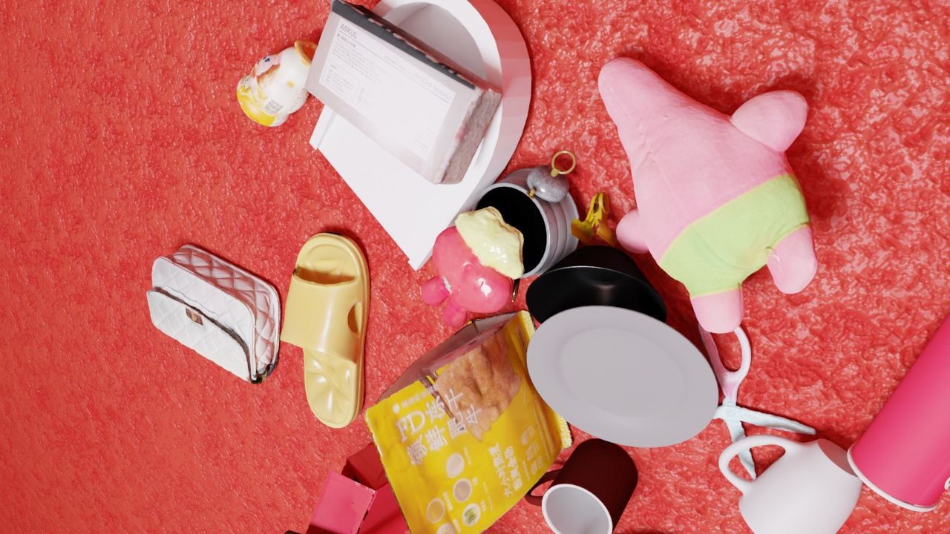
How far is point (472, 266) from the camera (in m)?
0.613
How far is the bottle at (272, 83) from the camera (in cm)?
72.5
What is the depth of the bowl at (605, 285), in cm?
61.6
